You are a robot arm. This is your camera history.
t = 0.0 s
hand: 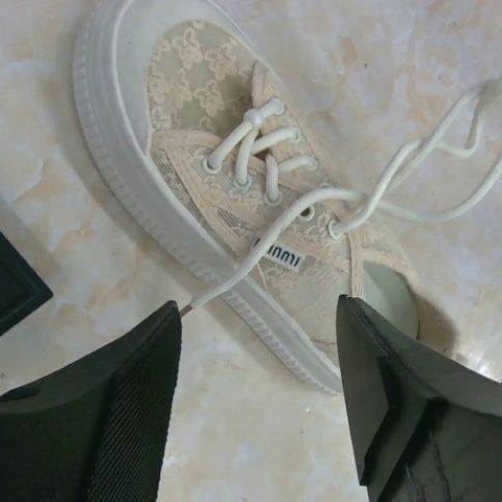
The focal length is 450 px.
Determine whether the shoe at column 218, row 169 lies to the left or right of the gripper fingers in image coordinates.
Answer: Left.
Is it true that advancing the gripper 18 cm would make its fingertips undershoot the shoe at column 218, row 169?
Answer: No.
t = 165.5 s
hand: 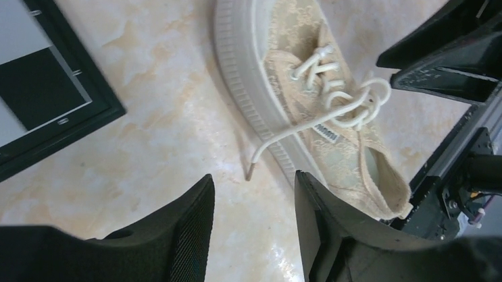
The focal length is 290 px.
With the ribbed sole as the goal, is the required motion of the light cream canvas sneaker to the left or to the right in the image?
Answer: Left.
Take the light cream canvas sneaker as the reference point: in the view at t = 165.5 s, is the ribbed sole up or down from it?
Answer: Up.
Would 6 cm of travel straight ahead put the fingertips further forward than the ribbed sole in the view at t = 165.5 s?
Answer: No.
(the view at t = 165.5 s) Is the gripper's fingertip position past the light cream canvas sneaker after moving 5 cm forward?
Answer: No.
